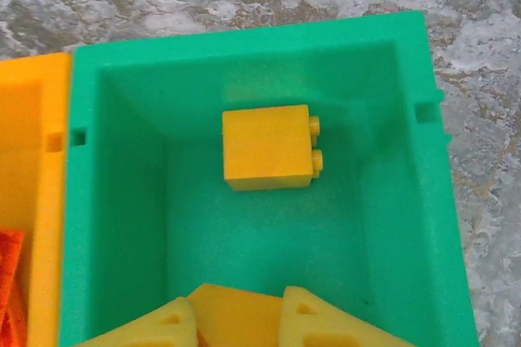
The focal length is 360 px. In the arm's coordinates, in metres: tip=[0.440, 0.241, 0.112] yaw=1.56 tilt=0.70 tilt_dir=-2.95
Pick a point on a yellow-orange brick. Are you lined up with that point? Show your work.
Yellow-orange brick: at (234, 323)
Spot straight below the gripper: (235, 316)
Error right in the image ≈ 0.002 m
Error up in the image ≈ 0.000 m
Image right, in the arm's axes = (cos(yaw), sin(yaw)) = (cos(1.56), sin(1.56)) = (0.011, 1.000)
Image up, in the arm's axes = (-sin(yaw), cos(yaw)) = (-1.000, 0.011)
Move = error right × image right + error up × image up = 0.002 × (0.011, 1.000) + 0.000 × (-1.000, 0.011) = (0.000, 0.002) m
Goal = tip + move = (0.440, 0.241) + (0.000, 0.002) = (0.440, 0.243) m
Length of the move = √(0.000² + 0.002²) = 0.002 m
Lined up (within 0.02 m)? 0.002 < 0.02, so yes
